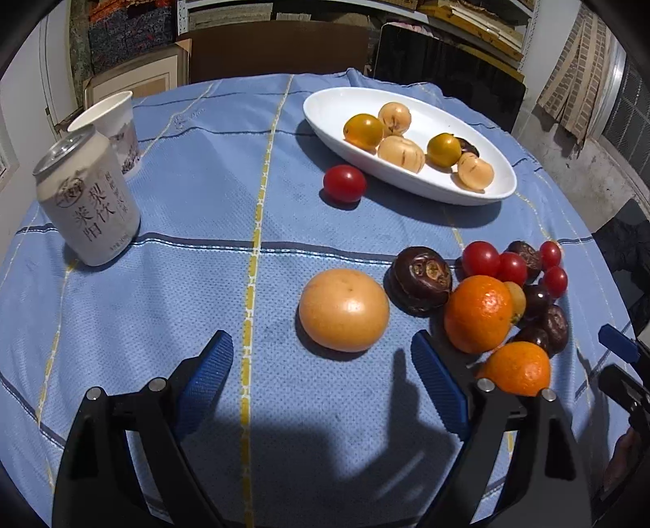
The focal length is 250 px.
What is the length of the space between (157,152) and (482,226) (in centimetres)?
34.7

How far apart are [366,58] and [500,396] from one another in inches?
52.39

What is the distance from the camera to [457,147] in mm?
207

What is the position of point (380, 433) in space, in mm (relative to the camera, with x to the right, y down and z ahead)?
(30, 83, 102)

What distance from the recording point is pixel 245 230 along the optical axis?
16.2 cm

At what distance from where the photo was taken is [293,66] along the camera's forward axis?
2.867 ft

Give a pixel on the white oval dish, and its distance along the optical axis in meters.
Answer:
(325,110), 0.252 meters

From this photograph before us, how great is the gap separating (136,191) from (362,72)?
1.214 m

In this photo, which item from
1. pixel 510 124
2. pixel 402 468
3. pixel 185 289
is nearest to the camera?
pixel 402 468

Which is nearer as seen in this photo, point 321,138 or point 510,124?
point 321,138

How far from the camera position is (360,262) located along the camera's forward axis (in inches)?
6.21

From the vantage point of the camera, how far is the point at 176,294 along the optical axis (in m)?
0.131

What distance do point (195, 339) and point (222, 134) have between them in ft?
0.755

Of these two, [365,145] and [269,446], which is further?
[365,145]

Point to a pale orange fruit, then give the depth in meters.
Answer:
(343, 309), 0.108 meters

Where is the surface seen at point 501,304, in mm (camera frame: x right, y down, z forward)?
(94, 19, 104)

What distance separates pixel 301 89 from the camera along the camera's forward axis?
34.9 centimetres

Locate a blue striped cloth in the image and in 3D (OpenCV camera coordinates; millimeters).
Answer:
(163, 284), at (-98, 10, 133)

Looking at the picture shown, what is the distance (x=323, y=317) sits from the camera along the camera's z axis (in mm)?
107

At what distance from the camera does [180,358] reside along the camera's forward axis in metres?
0.111
